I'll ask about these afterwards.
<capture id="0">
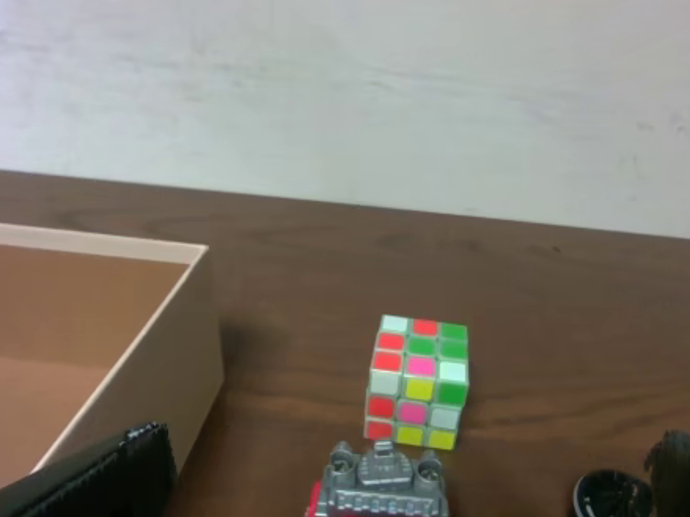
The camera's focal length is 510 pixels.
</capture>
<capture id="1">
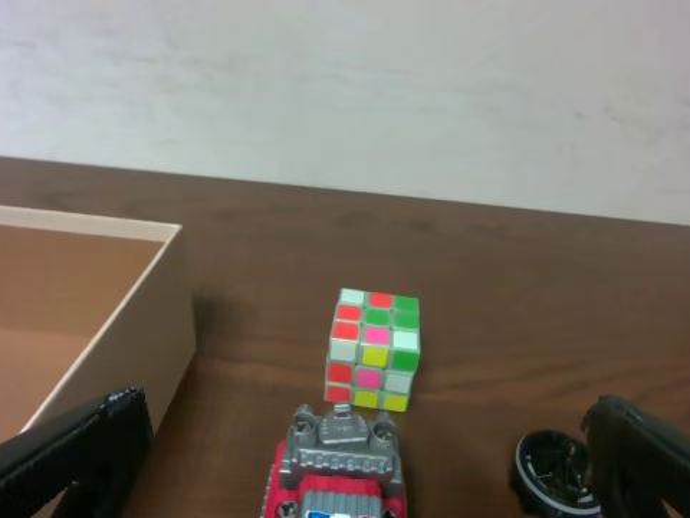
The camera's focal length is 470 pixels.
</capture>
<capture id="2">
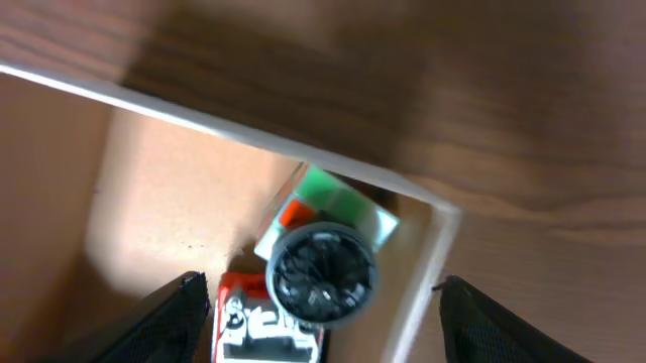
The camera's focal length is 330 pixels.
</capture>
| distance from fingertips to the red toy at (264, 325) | 100 mm |
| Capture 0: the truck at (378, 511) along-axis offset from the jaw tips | 73 mm |
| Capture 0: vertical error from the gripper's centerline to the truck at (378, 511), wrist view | 96 mm down |
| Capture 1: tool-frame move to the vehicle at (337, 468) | 11 mm to the left / 96 mm down / 73 mm forward |
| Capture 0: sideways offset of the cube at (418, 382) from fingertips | 6 mm to the right |
